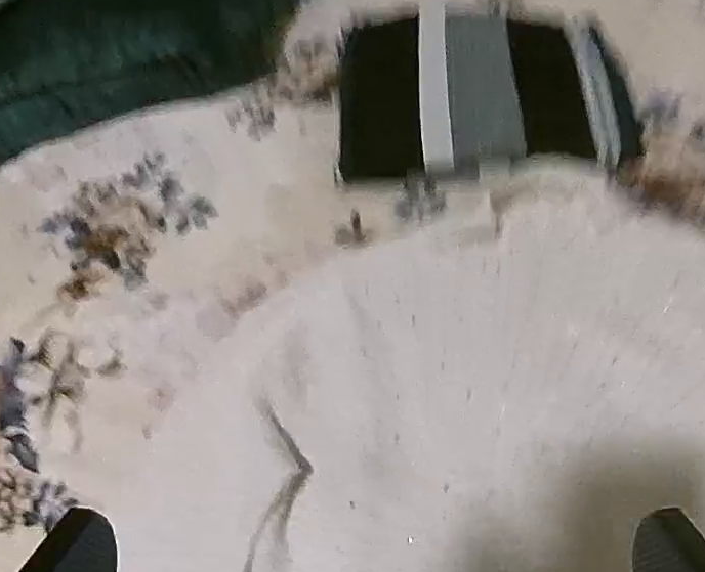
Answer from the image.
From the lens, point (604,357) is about 490 millimeters away.
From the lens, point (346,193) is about 651 millimeters away.
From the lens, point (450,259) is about 569 millimeters away.
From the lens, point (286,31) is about 836 millimeters away.
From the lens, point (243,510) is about 474 millimeters away.
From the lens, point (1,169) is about 849 millimeters away.
